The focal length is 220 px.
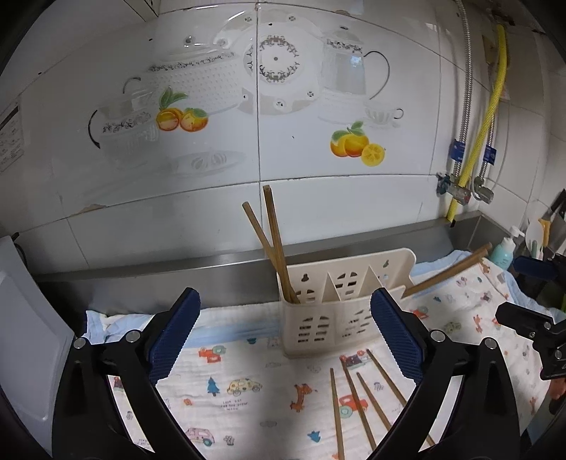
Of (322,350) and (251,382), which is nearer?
(251,382)

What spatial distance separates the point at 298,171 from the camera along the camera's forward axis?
294 mm

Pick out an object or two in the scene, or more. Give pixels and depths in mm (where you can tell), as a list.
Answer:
- white appliance [21, 318]
- cream slotted caddy [340, 304]: 218 mm

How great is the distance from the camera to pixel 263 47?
0.635 feet

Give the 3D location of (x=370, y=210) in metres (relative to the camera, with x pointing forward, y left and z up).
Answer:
(0.362, -0.150, 0.033)

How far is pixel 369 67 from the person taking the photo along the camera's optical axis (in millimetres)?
230

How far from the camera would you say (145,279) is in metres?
0.28

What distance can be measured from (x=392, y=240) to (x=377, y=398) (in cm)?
28.1

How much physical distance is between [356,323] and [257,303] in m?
0.18

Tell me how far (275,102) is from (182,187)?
6.35 inches

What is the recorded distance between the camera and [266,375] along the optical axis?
0.26 metres

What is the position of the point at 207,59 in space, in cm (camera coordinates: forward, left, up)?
(18.5, 9.1, 19.8)

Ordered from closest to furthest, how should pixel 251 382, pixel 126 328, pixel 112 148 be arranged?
pixel 112 148, pixel 251 382, pixel 126 328

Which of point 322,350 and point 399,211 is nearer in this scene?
point 322,350

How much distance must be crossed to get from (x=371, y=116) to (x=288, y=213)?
195 millimetres

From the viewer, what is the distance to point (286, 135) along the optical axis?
26.3 cm

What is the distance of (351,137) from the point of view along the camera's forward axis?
0.935 ft

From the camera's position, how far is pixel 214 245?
0.32 metres
